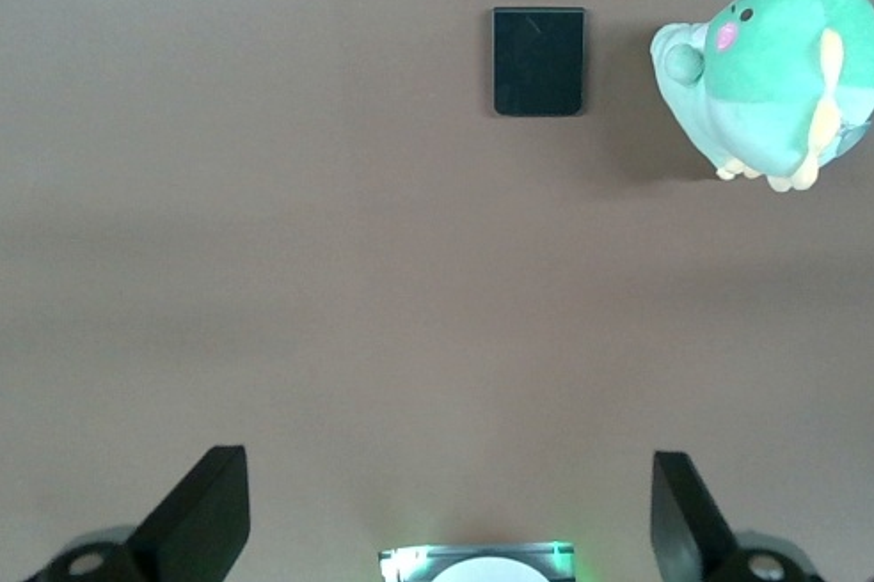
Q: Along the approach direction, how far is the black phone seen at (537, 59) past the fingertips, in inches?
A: The remaining forward travel before the fingers are even with the black phone seen at (537, 59) is 16.0 inches.
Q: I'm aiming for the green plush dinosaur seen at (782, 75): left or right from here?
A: In this image, the green plush dinosaur seen at (782, 75) sits on the gripper's right.
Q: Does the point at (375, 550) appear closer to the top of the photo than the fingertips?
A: No.
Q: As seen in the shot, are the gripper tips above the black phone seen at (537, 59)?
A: No.
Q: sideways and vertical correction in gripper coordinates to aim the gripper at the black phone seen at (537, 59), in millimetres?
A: To line the gripper up with the black phone seen at (537, 59) in its own frame, it should move 43 millimetres right and 140 millimetres up.
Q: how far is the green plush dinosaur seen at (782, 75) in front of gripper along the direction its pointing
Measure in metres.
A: The fingertips would draw level with the green plush dinosaur seen at (782, 75) after a forward move of 0.238 metres.
